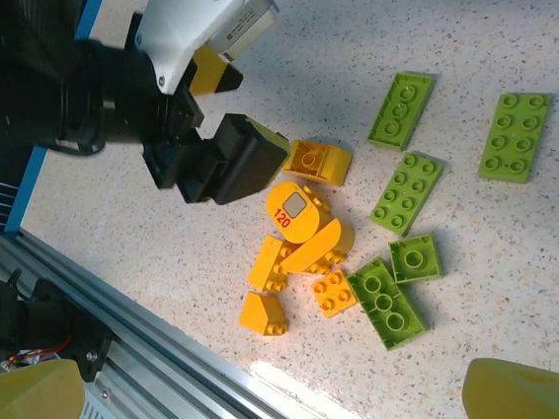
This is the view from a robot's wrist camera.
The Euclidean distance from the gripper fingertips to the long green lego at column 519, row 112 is 11.2 inches.
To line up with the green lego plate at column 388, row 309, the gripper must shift right.
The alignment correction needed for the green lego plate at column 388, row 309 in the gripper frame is 3.5 inches right and 4.1 inches down.
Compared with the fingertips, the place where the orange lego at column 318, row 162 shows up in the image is higher.
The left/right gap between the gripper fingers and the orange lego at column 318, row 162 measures 1.7 inches right.
